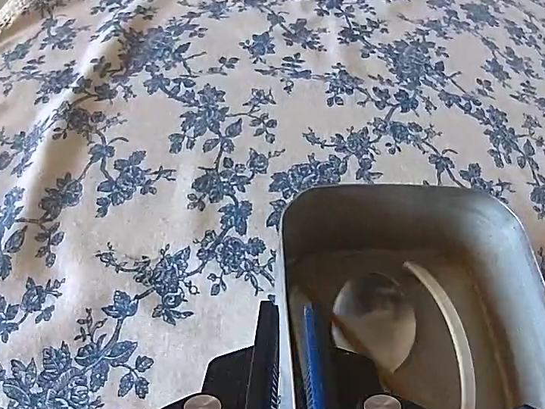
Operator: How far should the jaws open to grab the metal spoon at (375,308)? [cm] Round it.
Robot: About 5cm, judging by the image.
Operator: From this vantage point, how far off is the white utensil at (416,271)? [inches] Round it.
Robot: That's 10in.
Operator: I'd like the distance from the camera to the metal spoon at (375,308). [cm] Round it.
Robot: It's roughly 23cm from the lens.
